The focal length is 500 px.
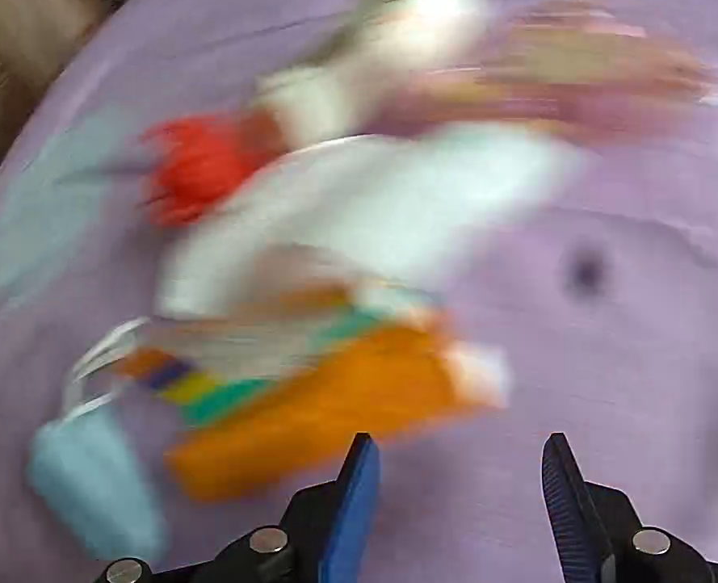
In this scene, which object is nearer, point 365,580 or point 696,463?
point 696,463

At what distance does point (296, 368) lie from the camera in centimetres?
15.7

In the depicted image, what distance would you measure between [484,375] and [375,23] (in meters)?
0.129

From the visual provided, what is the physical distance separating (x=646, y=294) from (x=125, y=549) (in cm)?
21.1

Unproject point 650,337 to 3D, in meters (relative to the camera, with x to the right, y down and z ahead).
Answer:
(0.092, 0.014, 0.138)

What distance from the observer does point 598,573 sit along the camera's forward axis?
0.059 meters

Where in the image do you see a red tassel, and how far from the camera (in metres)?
(198,169), 0.165 metres

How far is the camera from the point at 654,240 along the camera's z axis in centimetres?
15.0

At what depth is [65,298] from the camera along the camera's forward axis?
250 mm

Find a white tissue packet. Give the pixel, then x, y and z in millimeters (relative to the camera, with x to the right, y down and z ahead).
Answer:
[396, 208], at (10, -23, 136)

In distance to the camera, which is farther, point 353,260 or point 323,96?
point 323,96

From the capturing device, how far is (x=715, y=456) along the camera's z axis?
114 millimetres

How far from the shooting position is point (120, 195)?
268 mm

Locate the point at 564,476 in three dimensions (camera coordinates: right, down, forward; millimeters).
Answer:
(39, 36, 85)

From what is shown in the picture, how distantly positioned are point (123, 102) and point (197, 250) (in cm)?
23.1

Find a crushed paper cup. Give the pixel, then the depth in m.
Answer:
(396, 31), 0.158 m

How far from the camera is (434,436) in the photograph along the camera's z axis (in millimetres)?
149

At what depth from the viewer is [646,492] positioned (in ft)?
0.389

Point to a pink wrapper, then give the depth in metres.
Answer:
(589,70), 0.153 metres

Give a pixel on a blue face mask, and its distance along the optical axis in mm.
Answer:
[93,486], 155 mm

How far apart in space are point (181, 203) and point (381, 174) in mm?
81

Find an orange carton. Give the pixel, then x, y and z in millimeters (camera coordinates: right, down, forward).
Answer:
(331, 409), at (-9, 35, 145)

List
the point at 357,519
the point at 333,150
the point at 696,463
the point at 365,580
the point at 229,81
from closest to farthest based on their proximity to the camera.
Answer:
the point at 357,519
the point at 696,463
the point at 365,580
the point at 333,150
the point at 229,81
